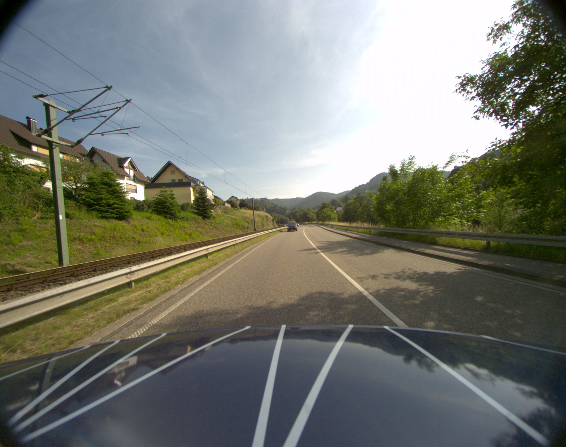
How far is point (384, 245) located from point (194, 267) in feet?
36.2

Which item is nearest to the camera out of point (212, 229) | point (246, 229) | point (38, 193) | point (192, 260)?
point (192, 260)

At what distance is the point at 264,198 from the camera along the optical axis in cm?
4560

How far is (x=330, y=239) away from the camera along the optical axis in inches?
765

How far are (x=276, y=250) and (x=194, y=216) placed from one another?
23516mm

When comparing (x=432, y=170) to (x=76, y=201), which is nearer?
(x=432, y=170)

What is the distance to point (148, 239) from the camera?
17768 mm

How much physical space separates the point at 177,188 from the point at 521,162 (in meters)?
57.7

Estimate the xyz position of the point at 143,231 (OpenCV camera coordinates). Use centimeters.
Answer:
(-1329, 50, 1876)

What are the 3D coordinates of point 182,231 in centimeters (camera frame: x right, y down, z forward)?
(-1181, 72, 2304)

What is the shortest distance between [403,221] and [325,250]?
7.19 metres

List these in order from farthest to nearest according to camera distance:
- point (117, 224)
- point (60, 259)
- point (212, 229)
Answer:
point (212, 229) > point (117, 224) > point (60, 259)

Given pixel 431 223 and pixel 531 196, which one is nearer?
pixel 531 196

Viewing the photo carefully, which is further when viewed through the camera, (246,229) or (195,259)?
(246,229)

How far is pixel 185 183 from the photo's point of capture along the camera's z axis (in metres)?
51.5

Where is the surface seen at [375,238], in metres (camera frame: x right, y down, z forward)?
(7.64, 1.02, 16.62)

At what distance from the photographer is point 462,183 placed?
13.8 m

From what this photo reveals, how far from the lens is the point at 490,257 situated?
23.9ft

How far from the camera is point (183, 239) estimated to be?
21665 mm

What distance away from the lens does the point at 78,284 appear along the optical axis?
5.52m

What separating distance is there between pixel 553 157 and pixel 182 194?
189 feet

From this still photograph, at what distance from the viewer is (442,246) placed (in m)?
9.81

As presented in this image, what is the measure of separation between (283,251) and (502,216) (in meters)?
31.2
